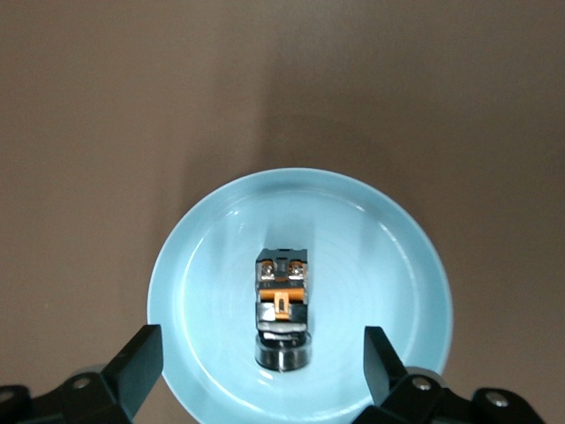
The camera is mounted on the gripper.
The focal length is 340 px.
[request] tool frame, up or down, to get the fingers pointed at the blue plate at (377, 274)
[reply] up
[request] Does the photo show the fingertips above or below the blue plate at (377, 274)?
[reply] below
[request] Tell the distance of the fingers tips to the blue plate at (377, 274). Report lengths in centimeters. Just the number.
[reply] 9.0
